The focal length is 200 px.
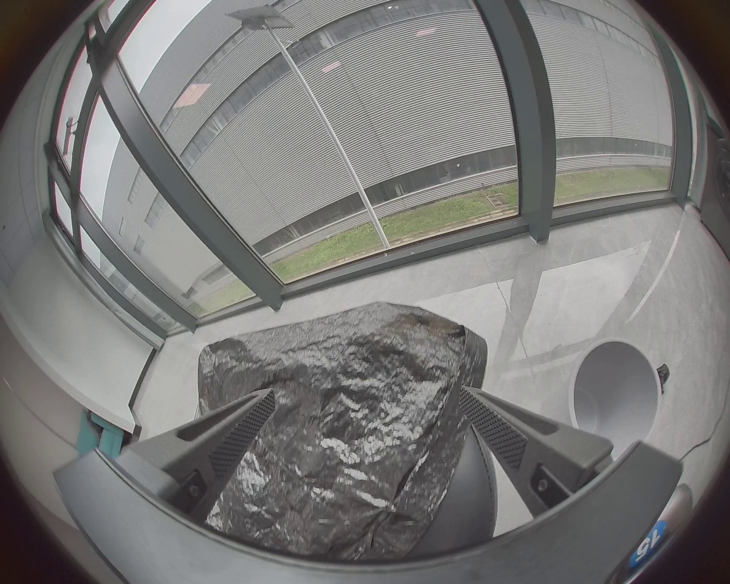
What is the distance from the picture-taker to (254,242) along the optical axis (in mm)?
907

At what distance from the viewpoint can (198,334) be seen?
1.53m

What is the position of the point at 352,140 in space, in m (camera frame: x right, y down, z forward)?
(-0.043, -0.542, 0.589)

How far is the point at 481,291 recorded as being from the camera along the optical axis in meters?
0.70

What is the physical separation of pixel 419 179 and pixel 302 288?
84.8 cm

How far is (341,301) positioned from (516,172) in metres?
1.00

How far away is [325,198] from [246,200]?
0.36 meters

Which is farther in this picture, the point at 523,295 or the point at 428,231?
the point at 428,231

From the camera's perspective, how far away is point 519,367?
0.47m

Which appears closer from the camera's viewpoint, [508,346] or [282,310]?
[508,346]

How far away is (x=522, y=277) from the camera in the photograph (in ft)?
2.15

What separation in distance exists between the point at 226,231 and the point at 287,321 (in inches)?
22.96

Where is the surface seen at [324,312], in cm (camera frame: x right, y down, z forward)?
(-21.2, 10.2, 101.1)

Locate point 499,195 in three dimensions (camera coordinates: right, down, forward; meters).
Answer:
(0.591, -0.426, 0.703)

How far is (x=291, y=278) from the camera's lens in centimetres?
109.7

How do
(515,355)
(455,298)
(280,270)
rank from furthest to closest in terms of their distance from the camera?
(280,270) → (455,298) → (515,355)

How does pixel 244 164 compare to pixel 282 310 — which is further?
pixel 282 310

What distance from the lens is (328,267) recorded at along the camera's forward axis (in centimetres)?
103.2

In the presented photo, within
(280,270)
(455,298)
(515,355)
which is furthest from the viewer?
(280,270)

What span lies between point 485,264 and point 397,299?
0.43 m

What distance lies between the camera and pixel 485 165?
0.62 metres

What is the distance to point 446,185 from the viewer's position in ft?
2.29

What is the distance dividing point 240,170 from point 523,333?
121.2 centimetres
